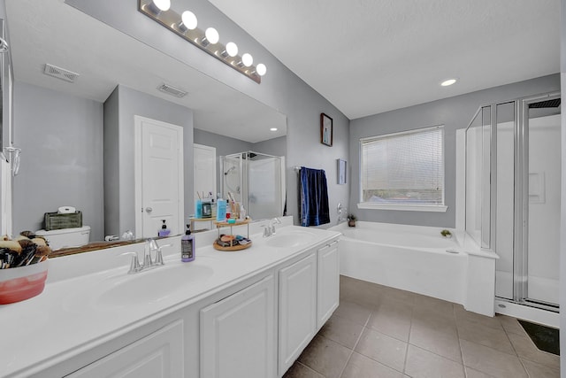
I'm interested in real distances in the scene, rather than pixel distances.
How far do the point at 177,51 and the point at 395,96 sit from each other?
8.66ft

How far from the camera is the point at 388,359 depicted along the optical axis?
1394 millimetres

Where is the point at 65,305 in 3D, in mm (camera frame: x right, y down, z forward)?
(-689, 371, 662)

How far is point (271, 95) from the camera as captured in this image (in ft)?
6.36

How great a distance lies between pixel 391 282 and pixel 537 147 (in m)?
2.05

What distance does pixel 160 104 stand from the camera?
1.17 m

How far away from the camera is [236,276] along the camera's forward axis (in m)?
0.89

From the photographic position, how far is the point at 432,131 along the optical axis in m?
2.95

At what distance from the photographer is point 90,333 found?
20.9 inches

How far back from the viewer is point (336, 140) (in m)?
3.17

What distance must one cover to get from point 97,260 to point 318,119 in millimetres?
2517

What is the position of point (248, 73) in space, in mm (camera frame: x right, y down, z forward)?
(-280, -920, 1669)

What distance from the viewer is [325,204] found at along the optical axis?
2.73 metres

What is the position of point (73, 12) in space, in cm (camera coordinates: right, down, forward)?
(-89, -75, 89)

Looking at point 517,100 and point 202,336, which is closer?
point 202,336

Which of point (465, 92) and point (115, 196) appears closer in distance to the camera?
point (115, 196)

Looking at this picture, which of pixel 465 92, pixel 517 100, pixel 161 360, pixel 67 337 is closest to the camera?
pixel 67 337

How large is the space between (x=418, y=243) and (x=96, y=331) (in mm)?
3411

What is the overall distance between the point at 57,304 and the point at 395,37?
99.7 inches

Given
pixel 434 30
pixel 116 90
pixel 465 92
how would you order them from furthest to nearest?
1. pixel 465 92
2. pixel 434 30
3. pixel 116 90

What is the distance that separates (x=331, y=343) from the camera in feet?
5.06

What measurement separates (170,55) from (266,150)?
95 cm

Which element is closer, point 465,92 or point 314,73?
point 314,73
